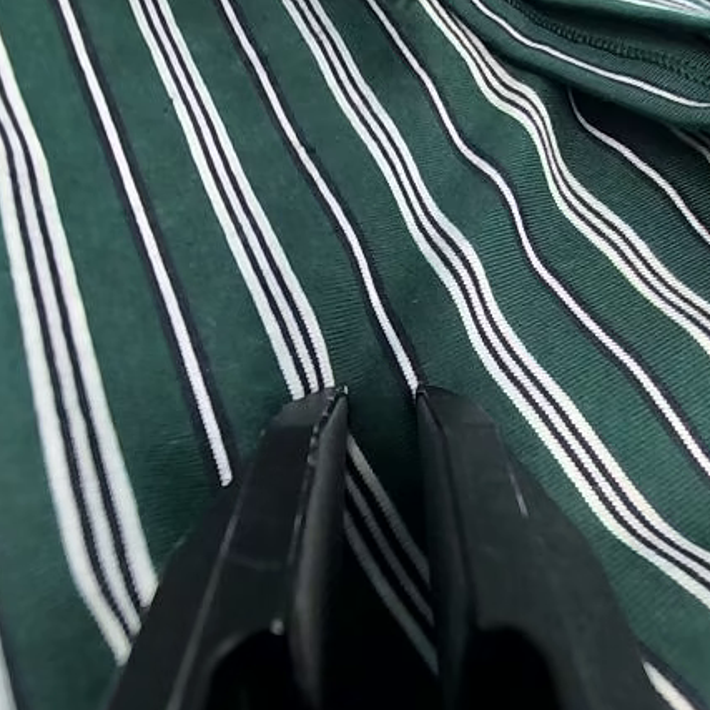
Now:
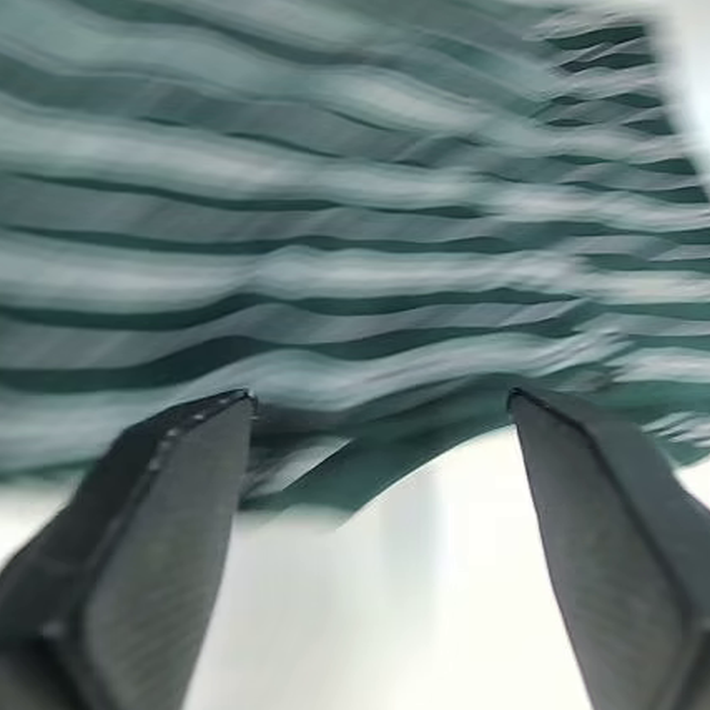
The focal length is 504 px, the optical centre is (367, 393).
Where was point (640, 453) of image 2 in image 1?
on the gripper
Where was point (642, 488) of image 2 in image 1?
on the gripper
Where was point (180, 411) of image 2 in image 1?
on the gripper
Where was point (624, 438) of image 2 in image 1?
on the gripper
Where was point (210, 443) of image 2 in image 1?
on the gripper
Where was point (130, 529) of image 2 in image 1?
on the gripper
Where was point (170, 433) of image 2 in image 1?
on the gripper
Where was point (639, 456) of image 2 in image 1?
on the gripper
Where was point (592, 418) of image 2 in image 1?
on the gripper
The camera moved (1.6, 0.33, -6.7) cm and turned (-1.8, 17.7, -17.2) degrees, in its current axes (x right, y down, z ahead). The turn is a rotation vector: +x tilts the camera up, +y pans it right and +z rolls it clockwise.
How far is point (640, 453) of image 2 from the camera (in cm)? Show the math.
Match in image 1: it moves with the camera, so can't triangulate
Depth ≈ 6.7 cm
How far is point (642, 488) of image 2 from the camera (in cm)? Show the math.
Match in image 1: it moves with the camera, so can't triangulate
Depth ≈ 6.1 cm
